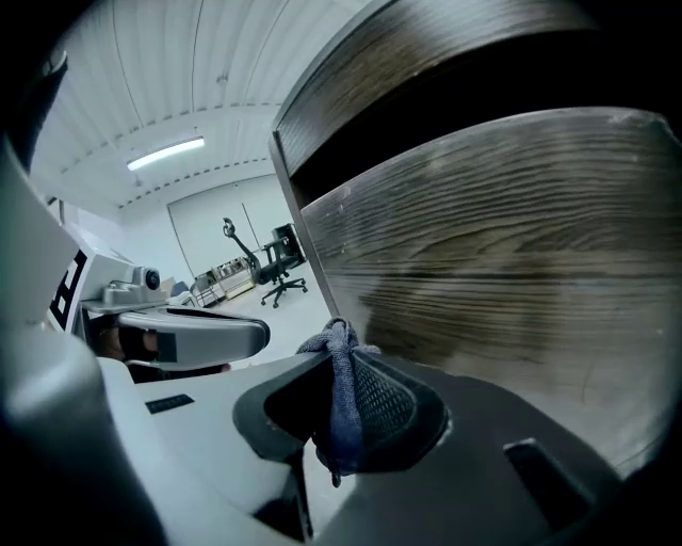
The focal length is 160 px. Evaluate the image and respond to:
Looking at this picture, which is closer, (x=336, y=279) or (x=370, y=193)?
(x=370, y=193)

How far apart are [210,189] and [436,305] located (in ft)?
14.927

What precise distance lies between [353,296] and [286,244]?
3861 mm

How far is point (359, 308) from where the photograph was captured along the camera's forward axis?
0.420 ft

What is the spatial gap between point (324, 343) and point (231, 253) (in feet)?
13.685

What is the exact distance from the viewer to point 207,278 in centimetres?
293.2

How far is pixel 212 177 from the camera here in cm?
275.6

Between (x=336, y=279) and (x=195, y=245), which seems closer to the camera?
(x=336, y=279)

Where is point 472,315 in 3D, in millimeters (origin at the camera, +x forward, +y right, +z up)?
(67, 66, -22)

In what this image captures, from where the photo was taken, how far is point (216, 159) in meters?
2.428

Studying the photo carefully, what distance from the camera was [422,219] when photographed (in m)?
0.068

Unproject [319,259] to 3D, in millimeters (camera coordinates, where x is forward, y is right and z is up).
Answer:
(139, -20, 11)

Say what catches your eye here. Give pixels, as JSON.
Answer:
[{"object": "cloth", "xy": [339, 395]}, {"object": "wood-grain cabinet door", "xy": [513, 246]}]

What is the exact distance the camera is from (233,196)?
3194 mm

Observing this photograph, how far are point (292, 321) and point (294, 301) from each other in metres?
0.422

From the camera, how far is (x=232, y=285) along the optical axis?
3157mm

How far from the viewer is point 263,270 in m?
1.782

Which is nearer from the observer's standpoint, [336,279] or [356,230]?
[356,230]
